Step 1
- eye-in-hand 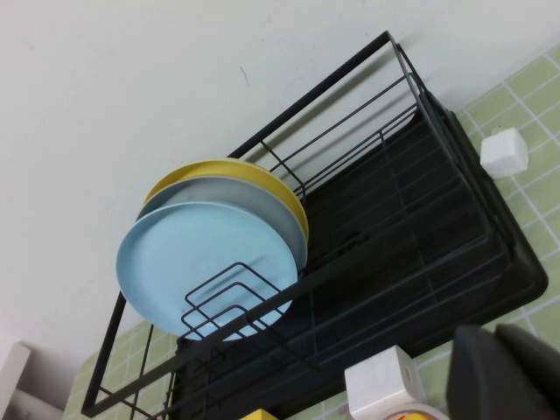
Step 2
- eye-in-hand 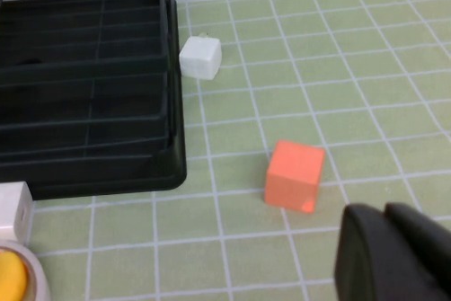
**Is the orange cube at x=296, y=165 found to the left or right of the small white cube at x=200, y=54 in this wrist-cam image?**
right

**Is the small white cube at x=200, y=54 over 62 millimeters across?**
no

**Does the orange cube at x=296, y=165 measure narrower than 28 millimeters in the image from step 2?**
no

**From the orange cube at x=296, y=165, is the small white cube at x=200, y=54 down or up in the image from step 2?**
up

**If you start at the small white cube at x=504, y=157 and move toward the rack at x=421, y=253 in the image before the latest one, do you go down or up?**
down

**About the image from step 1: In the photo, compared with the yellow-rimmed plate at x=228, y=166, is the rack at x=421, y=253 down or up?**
down

